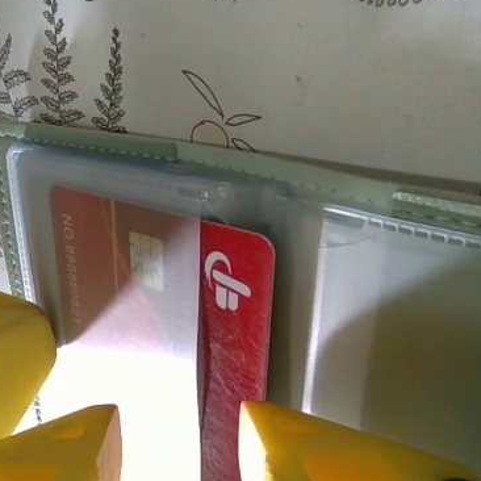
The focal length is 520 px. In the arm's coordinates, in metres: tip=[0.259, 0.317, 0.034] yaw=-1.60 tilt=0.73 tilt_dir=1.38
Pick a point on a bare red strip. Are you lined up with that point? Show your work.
Bare red strip: pixel (231, 312)
Spot straight below the gripper: (214, 400)
Offset right in the image ≈ 0.004 m
Offset up in the image ≈ 0.021 m
Image right, in the arm's axes = (cos(yaw), sin(yaw)) = (cos(-1.60), sin(-1.60)) = (-0.029, -1.000)
Image up, in the arm's axes = (-sin(yaw), cos(yaw)) = (1.000, -0.029)
Move = offset right · image right + offset up · image up = 0.004 · (-0.029, -1.000) + 0.021 · (1.000, -0.029) = (0.021, -0.005) m
New position = tip + move = (0.259, 0.317) + (0.021, -0.005) = (0.280, 0.312) m
Length of the move = √(0.021² + (-0.005)²) = 0.022 m
Lined up (within 0.02 m)? 0.022 ≥ 0.02, so no
